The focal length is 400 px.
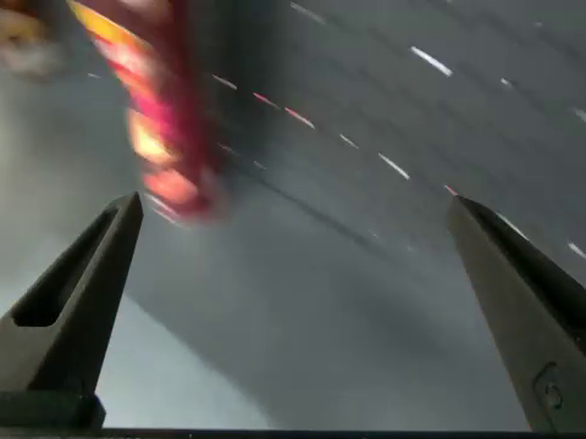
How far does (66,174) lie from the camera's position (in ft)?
1.247

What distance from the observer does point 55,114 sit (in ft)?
1.403

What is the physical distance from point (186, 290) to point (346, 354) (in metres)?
0.133

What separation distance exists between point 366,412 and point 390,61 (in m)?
0.229

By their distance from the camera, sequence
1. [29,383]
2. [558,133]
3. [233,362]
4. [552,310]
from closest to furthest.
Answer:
1. [29,383]
2. [552,310]
3. [558,133]
4. [233,362]

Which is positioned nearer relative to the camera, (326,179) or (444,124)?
(444,124)

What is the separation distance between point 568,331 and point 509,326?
0.058 ft

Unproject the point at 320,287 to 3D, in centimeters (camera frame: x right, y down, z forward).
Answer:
(2.2, 5.5, 32.5)

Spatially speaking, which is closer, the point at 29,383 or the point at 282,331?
the point at 29,383

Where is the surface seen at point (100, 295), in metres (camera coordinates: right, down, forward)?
(-0.045, 0.018, 0.090)

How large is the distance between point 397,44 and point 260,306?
0.678ft

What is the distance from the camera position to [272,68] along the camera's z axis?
0.296m

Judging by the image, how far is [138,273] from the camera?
325 millimetres

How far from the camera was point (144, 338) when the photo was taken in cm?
29.3

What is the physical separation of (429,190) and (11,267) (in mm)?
341

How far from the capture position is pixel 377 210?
33.4 cm

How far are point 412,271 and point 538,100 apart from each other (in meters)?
0.161

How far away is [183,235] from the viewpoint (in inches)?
13.75

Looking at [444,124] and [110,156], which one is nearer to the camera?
[444,124]

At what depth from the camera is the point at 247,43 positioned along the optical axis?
290 millimetres

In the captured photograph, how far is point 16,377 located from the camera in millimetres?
62

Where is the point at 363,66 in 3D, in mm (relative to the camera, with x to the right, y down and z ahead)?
(45, -99, 259)

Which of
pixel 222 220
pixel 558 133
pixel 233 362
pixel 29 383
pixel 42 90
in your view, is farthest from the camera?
pixel 42 90
